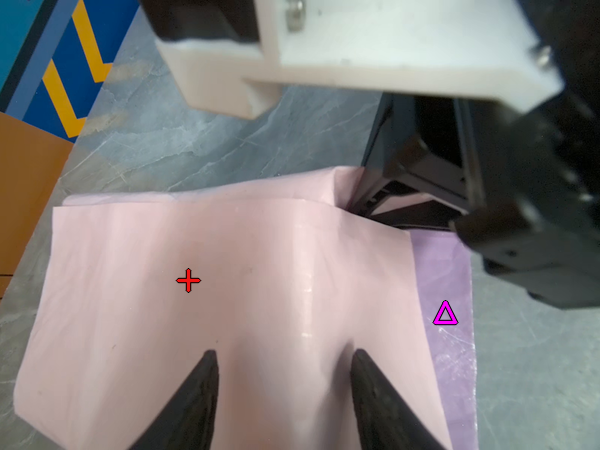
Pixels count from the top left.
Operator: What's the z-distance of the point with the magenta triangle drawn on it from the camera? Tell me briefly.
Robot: Roughly 5.6 inches from the viewpoint.
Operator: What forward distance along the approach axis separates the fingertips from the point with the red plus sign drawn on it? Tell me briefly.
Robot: About 1.6 inches.
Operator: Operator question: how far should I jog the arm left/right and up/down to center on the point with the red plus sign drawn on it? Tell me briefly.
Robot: Translate 1.9 inches to the left and 0.3 inches up.
